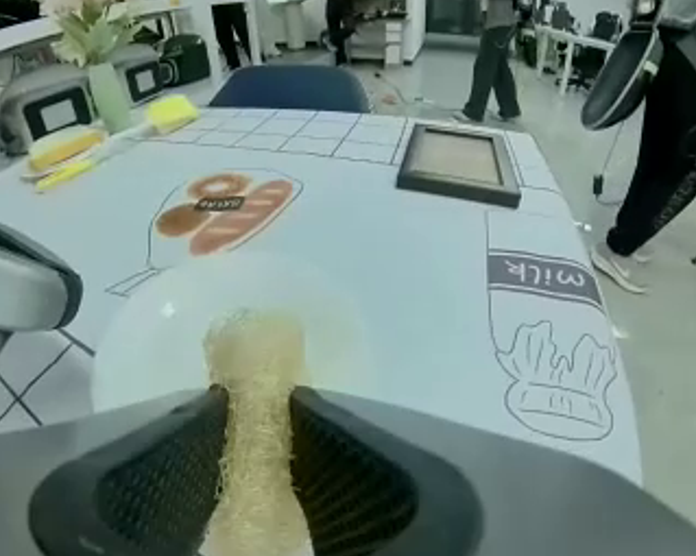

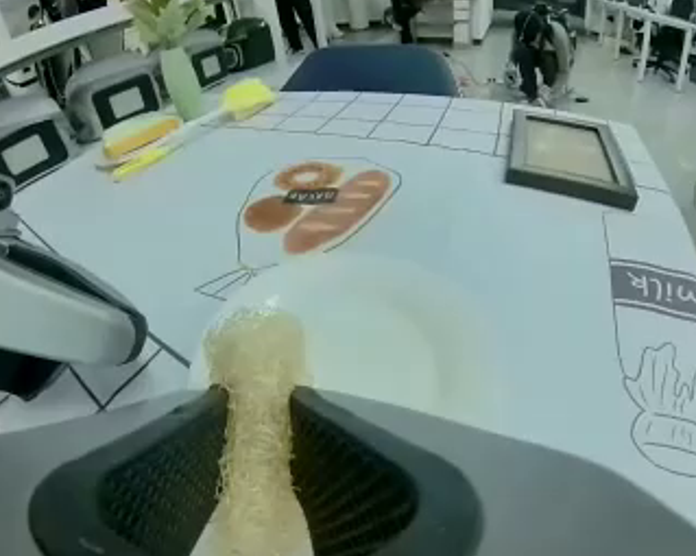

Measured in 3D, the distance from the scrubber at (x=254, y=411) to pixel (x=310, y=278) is 5 inches.
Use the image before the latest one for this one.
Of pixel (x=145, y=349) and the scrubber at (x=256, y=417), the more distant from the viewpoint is pixel (x=145, y=349).
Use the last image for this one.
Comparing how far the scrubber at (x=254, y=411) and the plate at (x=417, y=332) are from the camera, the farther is the plate.
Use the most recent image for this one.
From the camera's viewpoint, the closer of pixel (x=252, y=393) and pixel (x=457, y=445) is pixel (x=457, y=445).
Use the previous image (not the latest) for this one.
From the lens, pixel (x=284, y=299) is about 8 inches away.
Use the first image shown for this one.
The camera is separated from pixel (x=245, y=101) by 21 inches.
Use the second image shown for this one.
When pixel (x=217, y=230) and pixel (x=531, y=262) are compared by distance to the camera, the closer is pixel (x=531, y=262).
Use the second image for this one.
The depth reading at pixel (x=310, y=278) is 8 inches.
